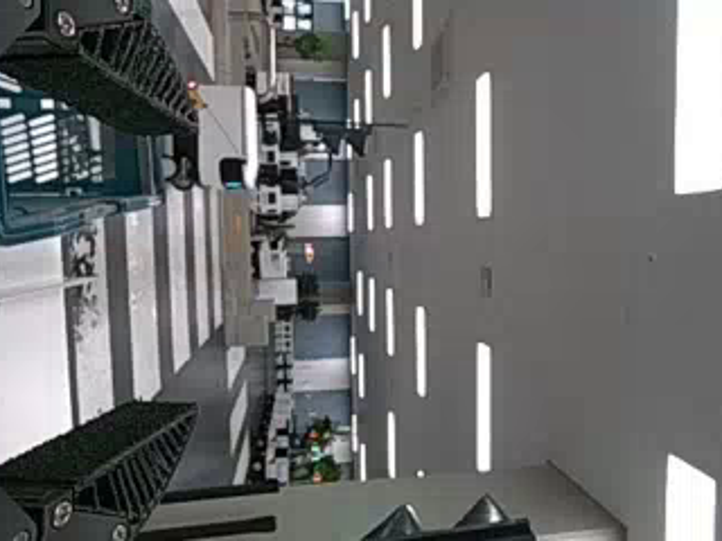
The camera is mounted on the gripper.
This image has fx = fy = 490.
For the crate at <68, 222> versus the spot at pixel <689, 388>, closer to the camera is the crate at <68, 222>.
Of the spot at pixel <574, 488> and the spot at pixel <707, 149>, the more distant from the viewpoint is the spot at pixel <574, 488>.
From where the picture was taken, the spot at pixel <610, 388> is about 2.61m away.
